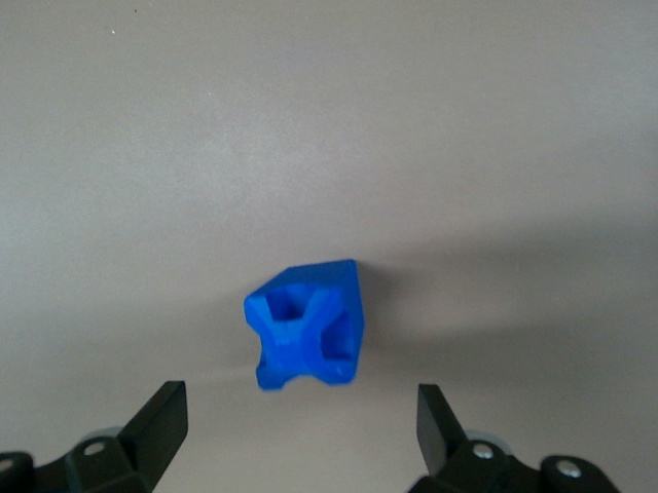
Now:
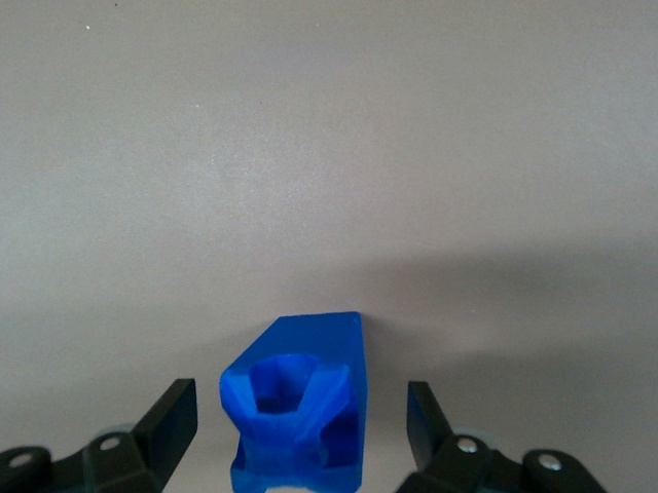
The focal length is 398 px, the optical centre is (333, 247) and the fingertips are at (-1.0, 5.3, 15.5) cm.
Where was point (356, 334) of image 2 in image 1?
[350, 271]
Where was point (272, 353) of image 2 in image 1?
[283, 285]
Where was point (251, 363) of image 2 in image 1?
[266, 292]
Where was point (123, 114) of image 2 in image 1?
[148, 104]
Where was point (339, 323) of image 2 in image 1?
[337, 265]
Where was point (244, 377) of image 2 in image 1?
[262, 299]
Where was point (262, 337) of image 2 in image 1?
[274, 277]
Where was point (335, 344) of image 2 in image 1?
[332, 276]
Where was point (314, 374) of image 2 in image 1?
[315, 292]
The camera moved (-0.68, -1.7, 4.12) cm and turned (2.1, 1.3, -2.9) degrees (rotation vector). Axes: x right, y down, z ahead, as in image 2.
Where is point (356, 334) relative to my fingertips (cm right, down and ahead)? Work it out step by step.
Match in image 1: (350, 271)
Lens distortion: small
With the camera's turn undone = (350, 271) rotated by (-2.1, -1.3, 2.9) degrees = (339, 286)
Parallax in y = 286 − 334 = -48 px
Pixels from centre = 286 − 247 = 39 px
Depth = (focal length × move down − pixels from centre × move ahead) / parallax = (398 × (-1.7) − 39 × 4.12) / (-48) = (-676.6 − 160.68) / (-48) = -837.28 / (-48) = 17.4 cm
Right of the camera = (x − centre x) × depth / focal length = (356 − 333) × 17.4 / 398 = 1.0 cm
Down from the camera = (y − centre y) × depth / focal length = (334 − 247) × 17.4 / 398 = 3.8 cm
Offset = (right, down, depth) − fingertips = (1.0, 3.8, 17.4) − (-1.0, 5.3, 15.5) = (2.0, -1.5, 1.9) cm
Between the fingers? no
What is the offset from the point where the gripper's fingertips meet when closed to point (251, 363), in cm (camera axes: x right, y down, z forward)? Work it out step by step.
Match in image 1: (266, 292)
Lens distortion: small
With the camera's turn undone = (266, 292) rotated by (-2.1, -1.3, 2.9) degrees = (254, 303)
Parallax in y = 303 − 363 = -60 px
Pixels from centre = 303 − 247 = 56 px
Depth = (focal length × move down − pixels from centre × move ahead) / parallax = (398 × (-1.7) − 56 × 4.12) / (-60) = (-676.6 − 230.72) / (-60) = -907.32 / (-60) = 15.1 cm
Right of the camera = (x − centre x) × depth / focal length = (251 − 333) × 15.1 / 398 = -3.1 cm
Down from the camera = (y − centre y) × depth / focal length = (363 − 247) × 15.1 / 398 = 4.4 cm
Offset = (right, down, depth) − fingertips = (-3.1, 4.4, 15.1) − (-1.0, 5.3, 15.5) = (-2.1, -0.9, -0.4) cm
Between the fingers? maybe
